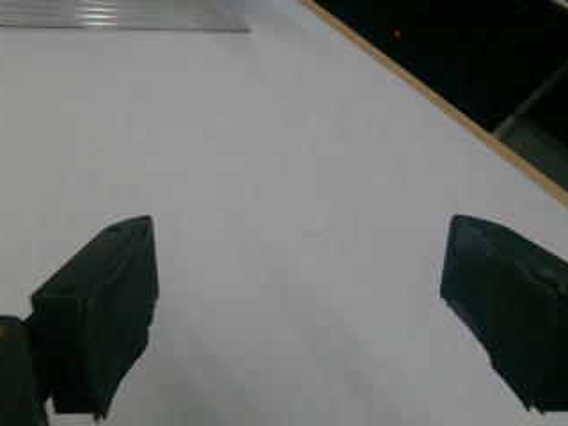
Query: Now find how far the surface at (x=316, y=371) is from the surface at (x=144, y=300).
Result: 10.2 centimetres
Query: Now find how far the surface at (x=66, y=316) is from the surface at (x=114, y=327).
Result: 1.1 centimetres
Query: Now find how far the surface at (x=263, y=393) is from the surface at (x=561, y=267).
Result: 11.3 centimetres
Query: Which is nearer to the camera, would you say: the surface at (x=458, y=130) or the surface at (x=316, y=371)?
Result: The surface at (x=316, y=371)
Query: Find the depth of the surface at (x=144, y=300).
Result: 8.4 centimetres
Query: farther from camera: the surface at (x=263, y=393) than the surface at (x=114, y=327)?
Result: Yes
